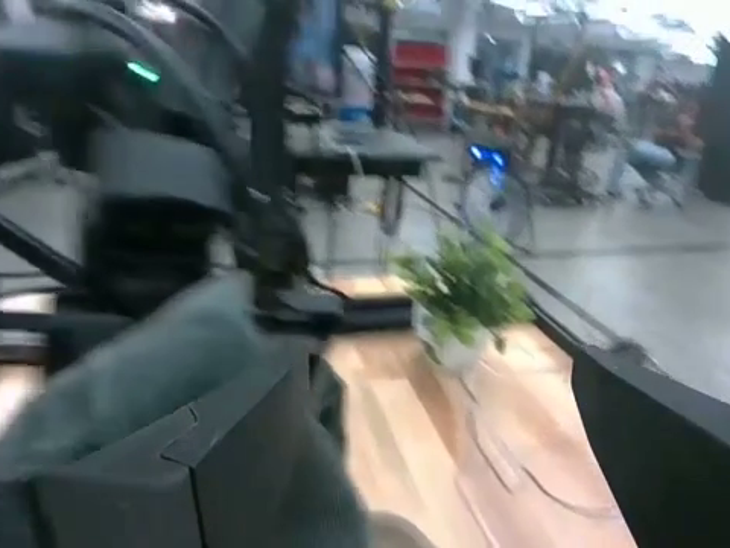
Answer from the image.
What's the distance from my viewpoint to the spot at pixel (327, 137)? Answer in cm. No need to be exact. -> 123cm
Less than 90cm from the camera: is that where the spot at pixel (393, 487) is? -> Yes
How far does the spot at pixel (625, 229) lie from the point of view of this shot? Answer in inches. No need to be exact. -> 160in
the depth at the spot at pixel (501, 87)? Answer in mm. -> 4353mm
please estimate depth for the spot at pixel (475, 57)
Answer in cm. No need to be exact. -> 437cm
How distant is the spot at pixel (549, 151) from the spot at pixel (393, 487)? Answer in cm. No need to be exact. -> 452cm
